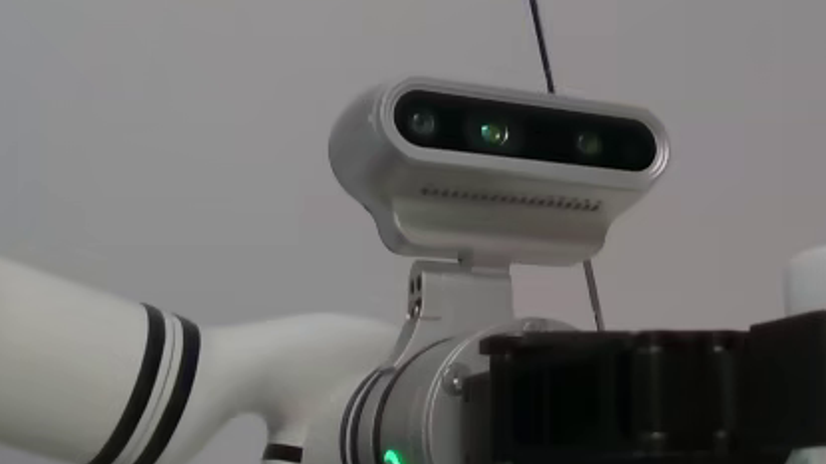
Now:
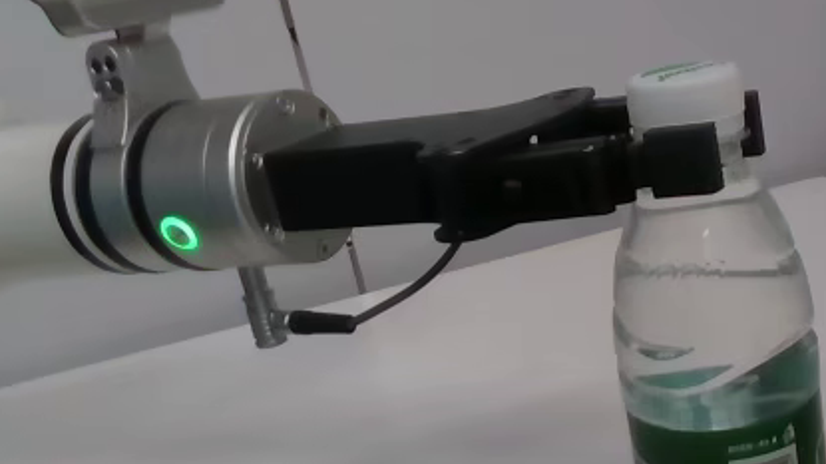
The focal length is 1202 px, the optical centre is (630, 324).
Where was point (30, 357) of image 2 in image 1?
out of view
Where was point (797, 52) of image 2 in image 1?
out of view
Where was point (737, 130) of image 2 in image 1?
moved
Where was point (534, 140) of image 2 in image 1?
moved
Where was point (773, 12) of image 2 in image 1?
out of view
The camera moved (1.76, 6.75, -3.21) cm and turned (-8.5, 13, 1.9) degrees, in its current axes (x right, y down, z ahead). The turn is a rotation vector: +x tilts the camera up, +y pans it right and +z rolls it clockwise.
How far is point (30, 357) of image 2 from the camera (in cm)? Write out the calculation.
In image 1: out of view, so can't triangulate
Estimated depth ≈ 73.7 cm
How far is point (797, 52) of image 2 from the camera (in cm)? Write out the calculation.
In image 1: out of view, so can't triangulate
Estimated depth ≈ 84.8 cm
